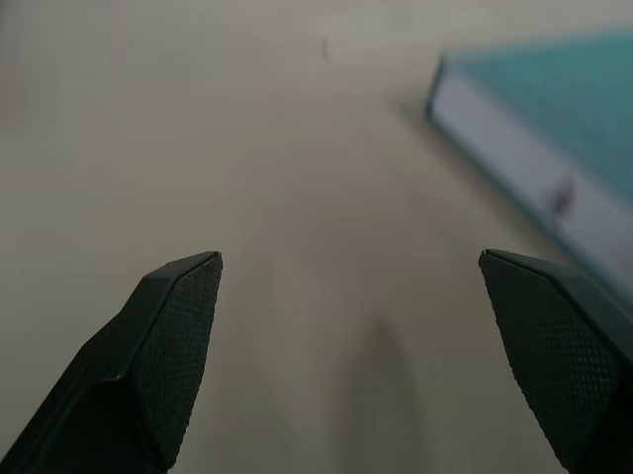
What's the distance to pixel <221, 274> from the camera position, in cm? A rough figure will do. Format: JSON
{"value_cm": 10}
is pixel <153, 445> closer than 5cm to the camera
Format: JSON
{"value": false}
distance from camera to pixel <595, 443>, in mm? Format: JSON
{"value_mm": 60}
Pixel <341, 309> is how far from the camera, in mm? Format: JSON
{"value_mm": 114}
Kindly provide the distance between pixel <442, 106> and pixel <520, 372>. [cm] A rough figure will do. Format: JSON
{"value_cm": 14}
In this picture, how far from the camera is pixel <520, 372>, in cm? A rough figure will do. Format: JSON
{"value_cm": 8}
